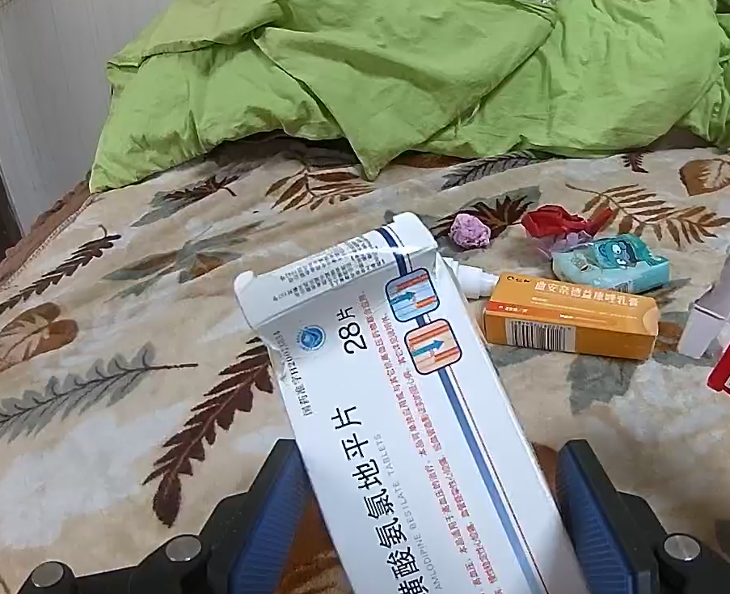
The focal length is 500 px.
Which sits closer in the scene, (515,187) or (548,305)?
(548,305)

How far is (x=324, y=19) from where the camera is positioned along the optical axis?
54.8 centimetres

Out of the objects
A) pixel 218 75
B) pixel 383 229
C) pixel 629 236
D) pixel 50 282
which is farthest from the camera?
pixel 218 75

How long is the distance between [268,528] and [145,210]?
1.920ft

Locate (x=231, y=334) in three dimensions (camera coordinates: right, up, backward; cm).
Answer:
(-9.2, -2.5, -33.4)

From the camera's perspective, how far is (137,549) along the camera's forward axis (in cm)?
19.3

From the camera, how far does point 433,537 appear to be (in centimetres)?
9.5

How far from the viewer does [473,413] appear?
106 mm

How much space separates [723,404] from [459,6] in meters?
0.576

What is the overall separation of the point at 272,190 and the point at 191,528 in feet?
1.375

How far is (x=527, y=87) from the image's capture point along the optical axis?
59.3cm

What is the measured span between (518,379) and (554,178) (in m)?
0.322

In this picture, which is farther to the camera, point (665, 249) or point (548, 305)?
point (665, 249)

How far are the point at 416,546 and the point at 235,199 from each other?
51.4 cm

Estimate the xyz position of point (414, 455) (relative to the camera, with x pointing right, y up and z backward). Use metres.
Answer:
(0.010, -0.034, -0.104)

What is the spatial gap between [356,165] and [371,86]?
0.097m

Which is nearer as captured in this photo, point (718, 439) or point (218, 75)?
point (718, 439)

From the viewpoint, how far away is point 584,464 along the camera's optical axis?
93mm

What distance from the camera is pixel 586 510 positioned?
0.274ft

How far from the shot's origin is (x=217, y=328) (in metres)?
0.343

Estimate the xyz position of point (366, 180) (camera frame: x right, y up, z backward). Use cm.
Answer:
(0.0, 13.3, -55.9)

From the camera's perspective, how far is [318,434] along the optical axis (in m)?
0.110

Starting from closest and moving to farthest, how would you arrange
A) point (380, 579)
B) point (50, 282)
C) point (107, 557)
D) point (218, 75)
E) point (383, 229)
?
point (380, 579)
point (383, 229)
point (107, 557)
point (50, 282)
point (218, 75)
